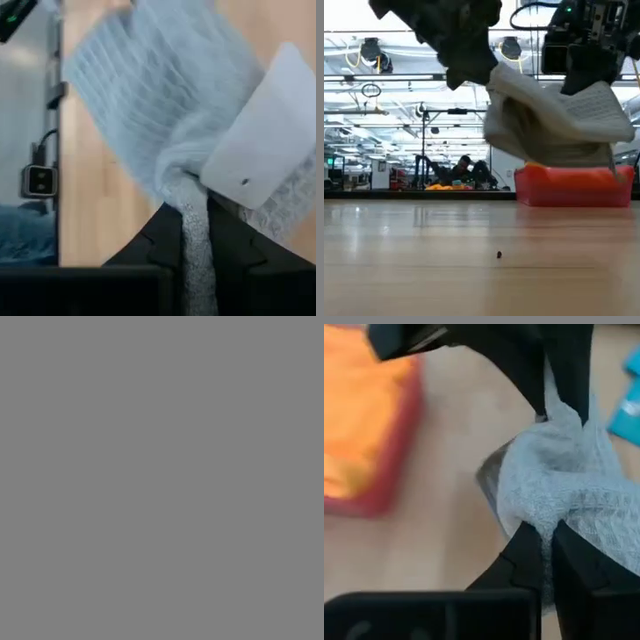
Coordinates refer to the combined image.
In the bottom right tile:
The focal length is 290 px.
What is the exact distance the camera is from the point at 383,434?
0.253 metres

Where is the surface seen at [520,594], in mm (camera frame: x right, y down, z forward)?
(5, 14, 35)

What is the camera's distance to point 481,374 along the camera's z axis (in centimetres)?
36.8

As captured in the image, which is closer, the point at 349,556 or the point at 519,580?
the point at 519,580

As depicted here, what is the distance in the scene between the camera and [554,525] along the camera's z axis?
0.311 feet

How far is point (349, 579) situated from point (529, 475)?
0.218 metres

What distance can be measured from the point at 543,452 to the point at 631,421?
0.870 feet

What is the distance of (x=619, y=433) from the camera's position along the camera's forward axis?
1.048 ft

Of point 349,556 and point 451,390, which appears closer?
point 349,556

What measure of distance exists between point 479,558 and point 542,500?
0.174m

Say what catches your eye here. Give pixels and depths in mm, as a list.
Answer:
- grey towel (540,510): 99 mm

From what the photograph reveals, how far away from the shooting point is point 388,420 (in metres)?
0.261

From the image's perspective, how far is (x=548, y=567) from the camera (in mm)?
90

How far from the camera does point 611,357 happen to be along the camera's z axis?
0.381 meters

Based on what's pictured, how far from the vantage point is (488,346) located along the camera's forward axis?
14.0 cm

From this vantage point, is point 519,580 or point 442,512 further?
point 442,512

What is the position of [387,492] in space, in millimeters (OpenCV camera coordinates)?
(-83, 9, 267)

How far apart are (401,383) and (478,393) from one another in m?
0.103
